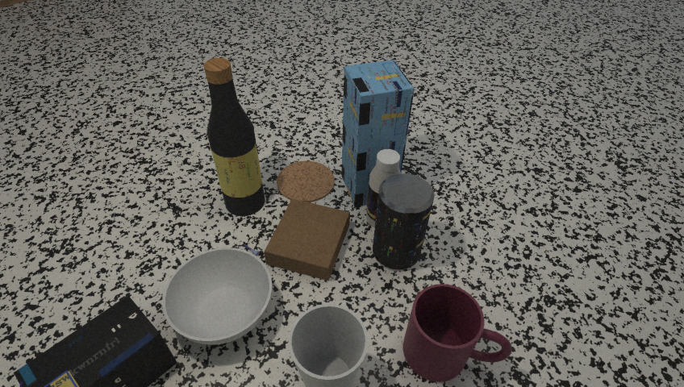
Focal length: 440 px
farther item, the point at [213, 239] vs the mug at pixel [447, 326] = point at [213, 239]
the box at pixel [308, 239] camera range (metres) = 0.584
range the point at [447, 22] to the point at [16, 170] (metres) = 0.977
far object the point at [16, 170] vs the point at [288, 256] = point at [16, 170]
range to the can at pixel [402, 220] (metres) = 0.512
